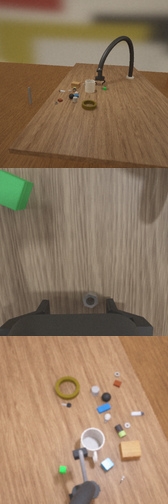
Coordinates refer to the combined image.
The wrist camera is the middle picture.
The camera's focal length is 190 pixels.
**For this image, determine the depth of the cube near (9, 190).**
Roughly 13.3 cm.

**How far off is the nut near (89, 303) from whoever took this picture?**
Roughly 17.8 cm.

**In the actual world, the spot at (112, 242) is how far from the cube near (9, 190)?**
Roughly 9.0 cm.

**Estimate, in the real 3D scene, the distance from the nut near (89, 303) to the spot at (60, 242).**
Roughly 6.4 cm.

**What distance is the spot at (127, 247) from the camera at?**
Roughly 16.4 cm.

**Say how far the spot at (4, 226) is from the spot at (51, 278).**
Roughly 6.2 cm.

**how far away is the spot at (60, 242) from the camera in this shot**
Roughly 16.5 cm.

**What's the front-to-back distance from the spot at (47, 172) to the spot at (51, 278), relative to the camera?**
Roughly 2.6 cm.

